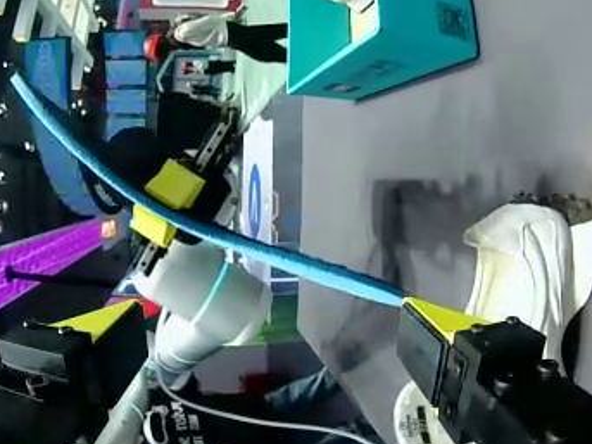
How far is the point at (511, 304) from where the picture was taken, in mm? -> 257 mm, roughly.
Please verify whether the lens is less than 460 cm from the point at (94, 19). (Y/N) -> N.
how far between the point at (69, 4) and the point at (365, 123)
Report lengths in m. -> I get 8.379 m.
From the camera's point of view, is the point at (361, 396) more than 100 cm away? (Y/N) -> N.
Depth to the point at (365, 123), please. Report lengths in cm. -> Approximately 66.9 cm.
